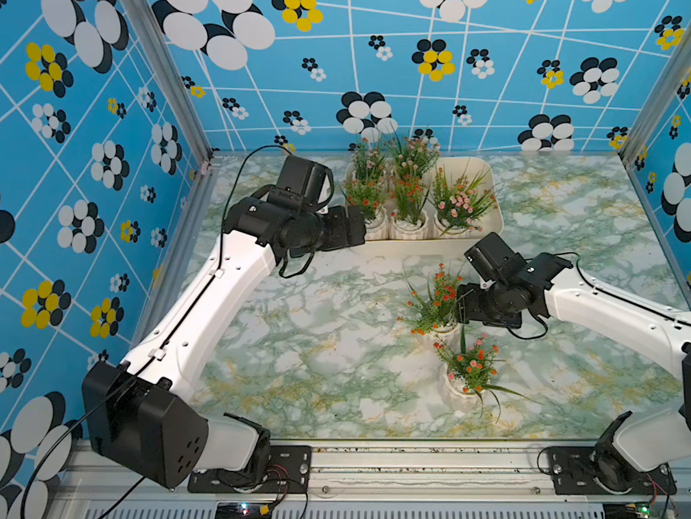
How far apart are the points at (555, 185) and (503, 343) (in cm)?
46.9
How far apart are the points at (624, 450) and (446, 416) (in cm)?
29.4
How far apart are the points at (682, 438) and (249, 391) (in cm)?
69.6
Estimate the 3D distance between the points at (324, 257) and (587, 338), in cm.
58.7
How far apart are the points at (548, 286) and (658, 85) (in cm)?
76.3
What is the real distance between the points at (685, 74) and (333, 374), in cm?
102.8
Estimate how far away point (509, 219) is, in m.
1.092
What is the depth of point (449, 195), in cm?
94.0
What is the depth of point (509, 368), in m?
0.862
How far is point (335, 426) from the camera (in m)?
0.803
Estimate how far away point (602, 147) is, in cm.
124.9
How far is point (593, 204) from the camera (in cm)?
112.3
